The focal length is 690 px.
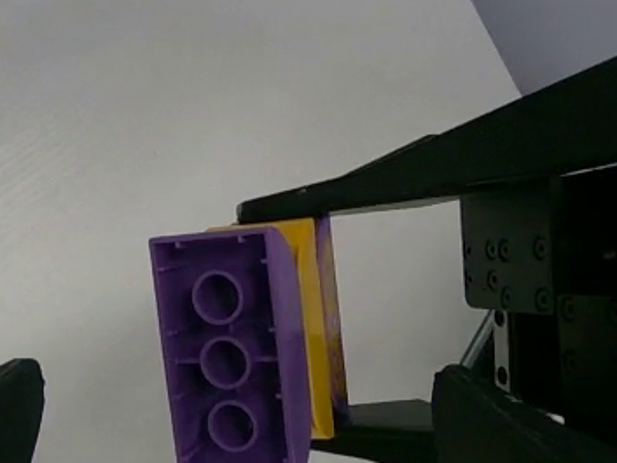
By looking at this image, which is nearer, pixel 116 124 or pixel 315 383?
pixel 315 383

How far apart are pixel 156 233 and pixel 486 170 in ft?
0.854

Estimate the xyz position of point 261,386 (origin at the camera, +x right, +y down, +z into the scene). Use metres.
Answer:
(-0.012, 0.038, 0.164)

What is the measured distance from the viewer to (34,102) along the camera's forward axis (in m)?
0.365

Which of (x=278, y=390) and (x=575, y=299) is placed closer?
(x=278, y=390)

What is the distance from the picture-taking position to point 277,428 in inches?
6.45

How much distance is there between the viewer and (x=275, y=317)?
0.162 metres

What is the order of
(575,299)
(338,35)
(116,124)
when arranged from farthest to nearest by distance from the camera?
(338,35) > (116,124) > (575,299)

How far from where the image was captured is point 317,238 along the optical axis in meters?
0.199

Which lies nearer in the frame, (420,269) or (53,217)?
(53,217)

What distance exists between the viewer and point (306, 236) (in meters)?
0.194

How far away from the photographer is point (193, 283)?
0.166 meters

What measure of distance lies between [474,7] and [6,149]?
492 mm

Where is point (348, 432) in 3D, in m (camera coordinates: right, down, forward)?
(0.012, 0.059, 0.197)

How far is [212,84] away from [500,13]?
15.40 inches

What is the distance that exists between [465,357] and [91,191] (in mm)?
346

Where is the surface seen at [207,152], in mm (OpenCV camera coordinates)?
(-65, -49, 437)

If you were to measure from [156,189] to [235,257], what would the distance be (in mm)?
254

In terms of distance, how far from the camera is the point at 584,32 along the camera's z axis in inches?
27.32

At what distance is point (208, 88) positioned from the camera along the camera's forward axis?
448mm

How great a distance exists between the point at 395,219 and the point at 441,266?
0.064 m

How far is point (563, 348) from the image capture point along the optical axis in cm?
19.4

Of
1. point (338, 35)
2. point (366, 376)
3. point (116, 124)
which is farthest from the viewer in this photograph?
point (338, 35)
